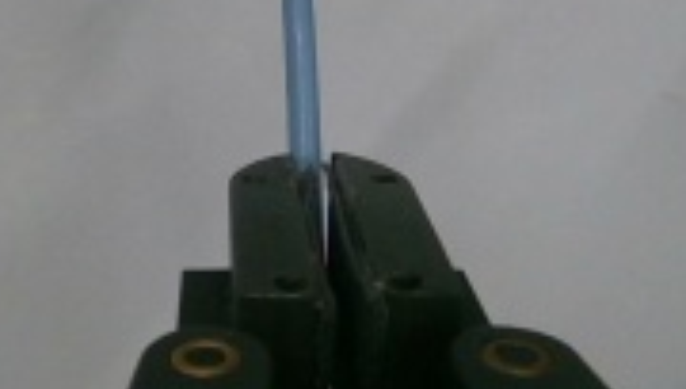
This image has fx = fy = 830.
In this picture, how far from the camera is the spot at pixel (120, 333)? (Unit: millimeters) About 157 mm.
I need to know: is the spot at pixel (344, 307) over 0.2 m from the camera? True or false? False.
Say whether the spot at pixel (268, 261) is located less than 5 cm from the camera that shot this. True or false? False.
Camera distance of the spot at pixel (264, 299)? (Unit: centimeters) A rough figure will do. About 8 cm.
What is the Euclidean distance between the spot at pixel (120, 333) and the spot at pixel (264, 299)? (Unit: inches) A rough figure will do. About 4 in.
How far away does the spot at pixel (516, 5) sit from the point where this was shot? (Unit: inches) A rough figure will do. About 7 in.
